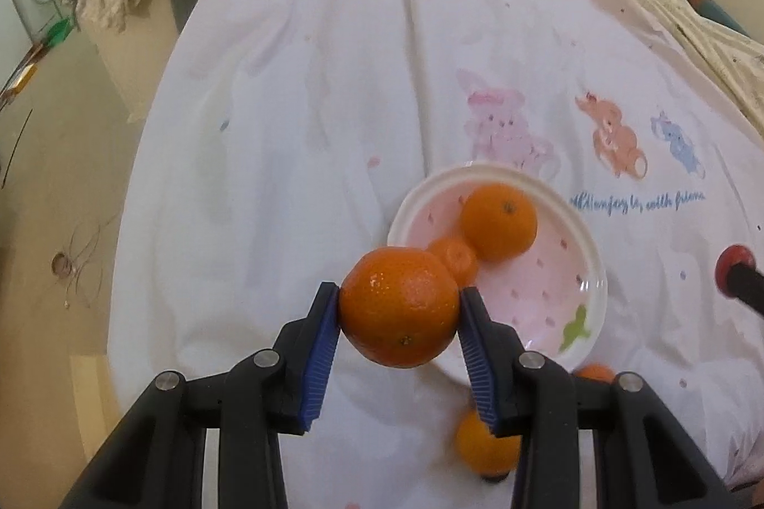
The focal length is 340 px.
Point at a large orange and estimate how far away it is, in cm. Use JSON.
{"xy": [400, 306], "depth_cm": 9.9}
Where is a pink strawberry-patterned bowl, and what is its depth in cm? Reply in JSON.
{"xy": [549, 291], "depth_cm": 27.8}
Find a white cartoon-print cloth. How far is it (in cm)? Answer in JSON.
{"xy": [375, 54], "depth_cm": 37.1}
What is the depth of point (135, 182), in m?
0.243
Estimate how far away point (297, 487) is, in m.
0.151
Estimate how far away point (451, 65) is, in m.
0.391
